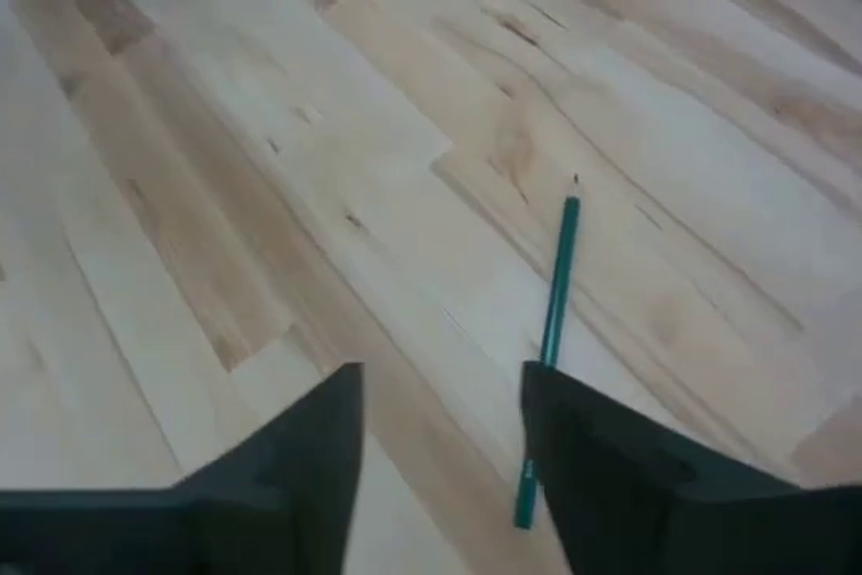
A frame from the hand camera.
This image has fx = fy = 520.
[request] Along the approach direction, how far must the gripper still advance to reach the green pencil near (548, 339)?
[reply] Around 5.0 inches
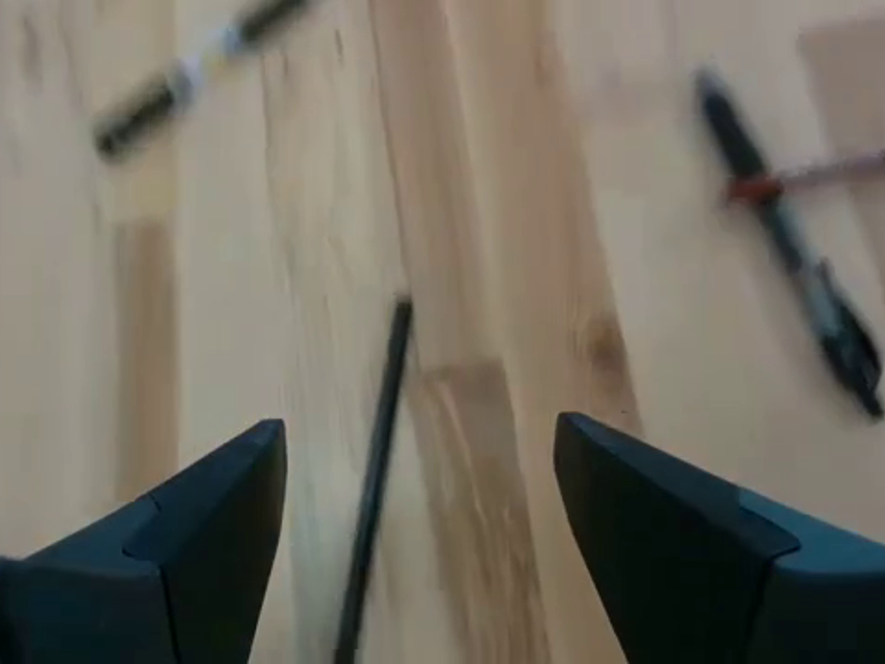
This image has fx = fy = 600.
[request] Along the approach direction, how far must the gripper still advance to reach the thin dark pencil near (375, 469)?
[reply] Around 3.8 inches
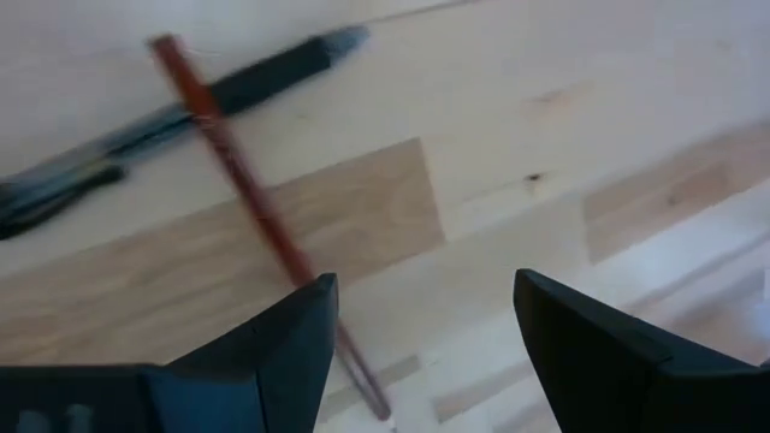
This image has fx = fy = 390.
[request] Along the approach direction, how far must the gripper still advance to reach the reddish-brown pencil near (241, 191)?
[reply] Around 1.5 inches
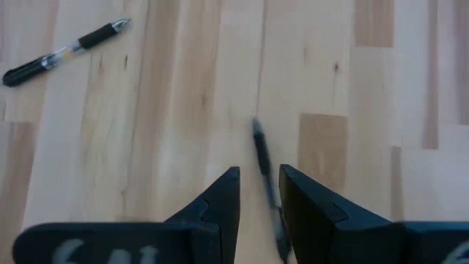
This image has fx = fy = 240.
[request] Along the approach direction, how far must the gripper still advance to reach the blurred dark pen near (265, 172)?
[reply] Around 4.2 inches
